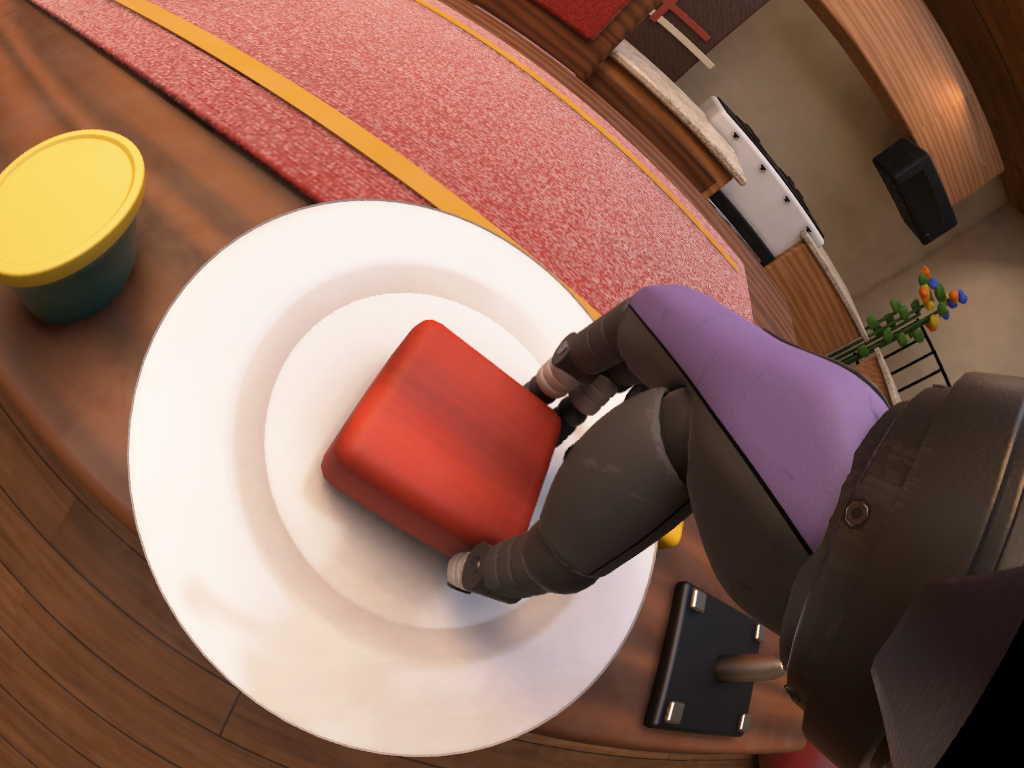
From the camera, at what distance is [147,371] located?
0.359 feet

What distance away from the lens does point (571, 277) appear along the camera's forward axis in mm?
361

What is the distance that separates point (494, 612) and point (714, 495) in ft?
0.44

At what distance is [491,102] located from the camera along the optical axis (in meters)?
0.44

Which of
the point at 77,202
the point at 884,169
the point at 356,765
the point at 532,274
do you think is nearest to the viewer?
the point at 77,202

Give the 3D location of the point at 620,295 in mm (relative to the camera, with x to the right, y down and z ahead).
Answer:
(105, -85, 397)

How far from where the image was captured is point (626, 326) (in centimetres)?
11.6

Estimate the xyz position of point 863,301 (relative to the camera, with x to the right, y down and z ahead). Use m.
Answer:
(3.553, -0.834, 3.223)

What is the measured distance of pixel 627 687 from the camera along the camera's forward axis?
0.23 meters

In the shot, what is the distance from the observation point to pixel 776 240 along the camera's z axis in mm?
2046

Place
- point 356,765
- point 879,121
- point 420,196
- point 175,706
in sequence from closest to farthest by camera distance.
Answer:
point 420,196, point 175,706, point 356,765, point 879,121

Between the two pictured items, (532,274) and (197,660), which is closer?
(532,274)

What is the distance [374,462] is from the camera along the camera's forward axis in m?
0.12

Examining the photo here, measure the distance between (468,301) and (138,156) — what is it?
7.78 inches

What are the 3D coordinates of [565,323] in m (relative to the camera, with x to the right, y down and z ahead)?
(0.032, -0.036, 0.249)

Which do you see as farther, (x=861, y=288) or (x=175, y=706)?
(x=861, y=288)

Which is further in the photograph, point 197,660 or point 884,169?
point 884,169

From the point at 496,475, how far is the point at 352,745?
11.2cm

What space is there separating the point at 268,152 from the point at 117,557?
881 mm

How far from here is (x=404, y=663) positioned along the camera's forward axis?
0.415 ft

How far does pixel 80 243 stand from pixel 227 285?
80mm

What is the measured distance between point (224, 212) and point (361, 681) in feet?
0.86

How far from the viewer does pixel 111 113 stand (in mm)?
170
